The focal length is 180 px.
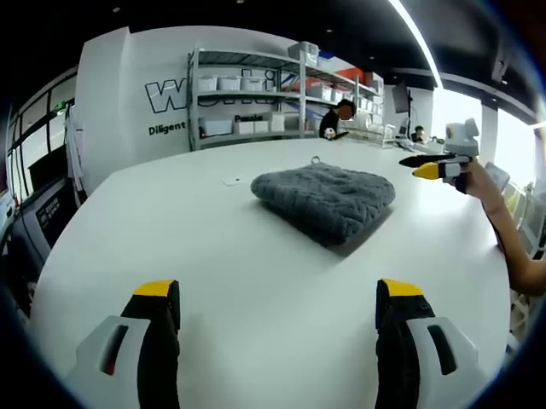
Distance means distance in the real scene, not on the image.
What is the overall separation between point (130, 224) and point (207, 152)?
2.102 ft

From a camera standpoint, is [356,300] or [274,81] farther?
[274,81]

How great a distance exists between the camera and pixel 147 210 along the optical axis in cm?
28.4

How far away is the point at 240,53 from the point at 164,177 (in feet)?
6.75

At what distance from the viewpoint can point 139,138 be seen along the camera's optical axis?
171.8 cm

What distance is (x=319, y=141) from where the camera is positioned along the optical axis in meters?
1.14

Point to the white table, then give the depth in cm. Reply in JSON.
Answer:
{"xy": [214, 256], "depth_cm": 19.0}

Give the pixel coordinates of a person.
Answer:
(336, 119)

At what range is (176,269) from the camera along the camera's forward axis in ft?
0.55

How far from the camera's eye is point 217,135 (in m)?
2.10

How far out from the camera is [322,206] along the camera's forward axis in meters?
0.20

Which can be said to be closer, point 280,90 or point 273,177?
point 273,177

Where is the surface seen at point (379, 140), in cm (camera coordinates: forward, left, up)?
(107.3, -72.1, 44.7)

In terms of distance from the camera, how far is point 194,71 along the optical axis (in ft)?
4.47

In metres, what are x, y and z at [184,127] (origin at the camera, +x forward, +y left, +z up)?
(2.059, 1.240, 1.026)

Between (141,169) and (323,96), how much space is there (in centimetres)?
285.7

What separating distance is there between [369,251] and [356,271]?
0.134ft

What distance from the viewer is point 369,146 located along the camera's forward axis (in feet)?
3.45

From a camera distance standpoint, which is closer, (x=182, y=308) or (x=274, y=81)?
(x=182, y=308)
